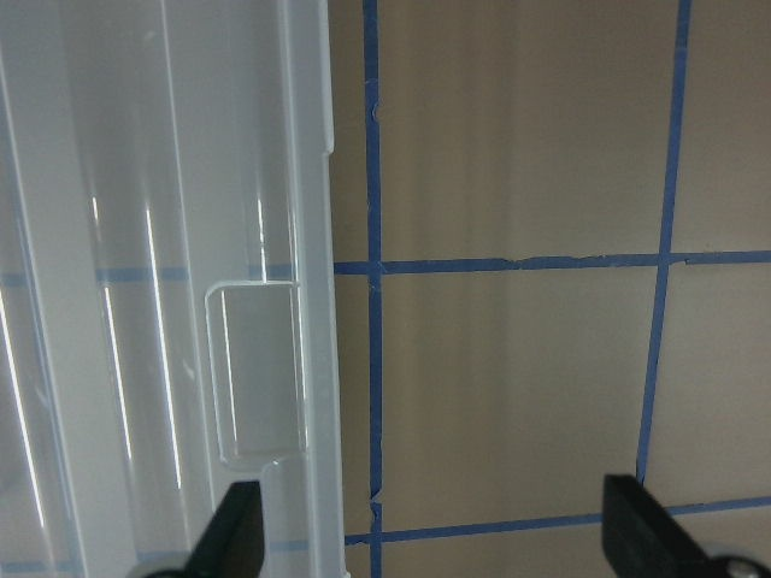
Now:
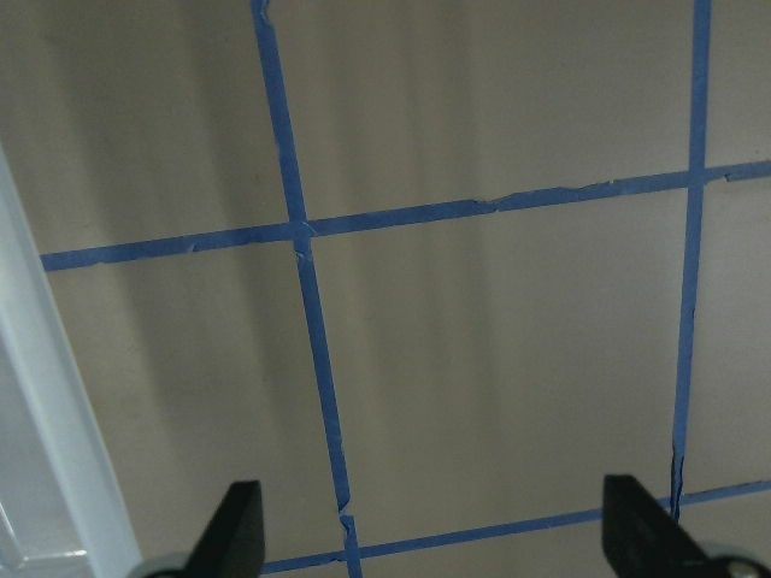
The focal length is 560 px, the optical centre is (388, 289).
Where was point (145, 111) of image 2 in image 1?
[277, 170]
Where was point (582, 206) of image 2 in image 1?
[581, 272]
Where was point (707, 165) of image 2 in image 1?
[672, 251]
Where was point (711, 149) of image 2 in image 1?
[675, 240]
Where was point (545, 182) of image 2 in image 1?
[556, 251]
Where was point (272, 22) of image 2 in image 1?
[379, 120]
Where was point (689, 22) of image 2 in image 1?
[664, 150]
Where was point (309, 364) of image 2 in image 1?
[365, 372]
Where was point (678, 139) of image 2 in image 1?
[653, 230]
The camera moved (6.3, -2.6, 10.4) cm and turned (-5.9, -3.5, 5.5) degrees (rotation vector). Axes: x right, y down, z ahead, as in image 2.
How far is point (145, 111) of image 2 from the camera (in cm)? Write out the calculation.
In image 1: (277, 170)
Lens distortion: small
With the camera's turn undone = (277, 170) rotated by (5.9, 3.5, -5.5) degrees = (296, 120)
Disparity in x = 296 - 145 = 151 px
Pixels from centre = 296 - 388 = -92 px
Depth = (focal length * move right - pixels from centre * move ahead) / disparity = (560 * 6.3 - (-92) * 10.4) / 151 = (3528 - (-956.8)) / 151 = 4484.8 / 151 = 29.7 cm
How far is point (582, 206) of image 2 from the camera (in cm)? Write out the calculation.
In image 1: (581, 272)
Lens distortion: small
With the camera's turn undone = (581, 272) rotated by (5.9, 3.5, -5.5) degrees = (617, 192)
Disparity in x = 617 - 582 = 35 px
Pixels from centre = 617 - 388 = 229 px
Depth = (focal length * move right - pixels from centre * move ahead) / disparity = (560 * 6.3 - 229 * 10.4) / 35 = (3528 - 2381.6) / 35 = 1146.4 / 35 = 32.8 cm
